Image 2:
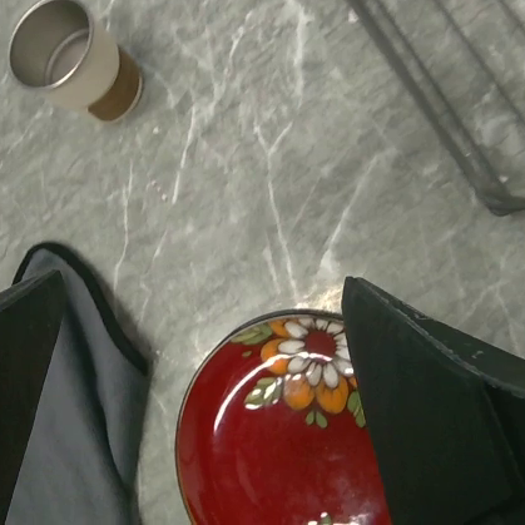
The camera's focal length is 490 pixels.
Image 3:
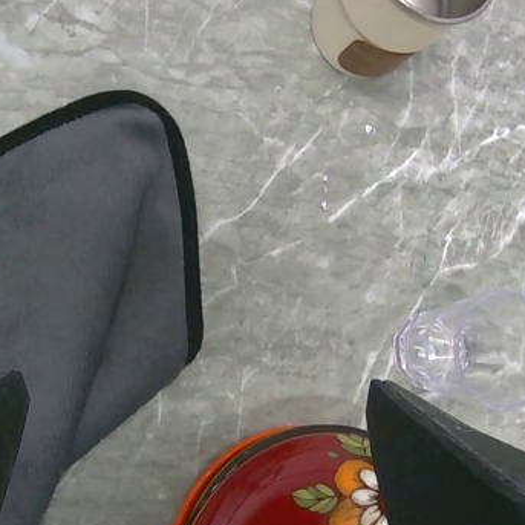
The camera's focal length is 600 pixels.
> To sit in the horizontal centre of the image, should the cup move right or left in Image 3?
Left.
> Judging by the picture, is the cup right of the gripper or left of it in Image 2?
Left.
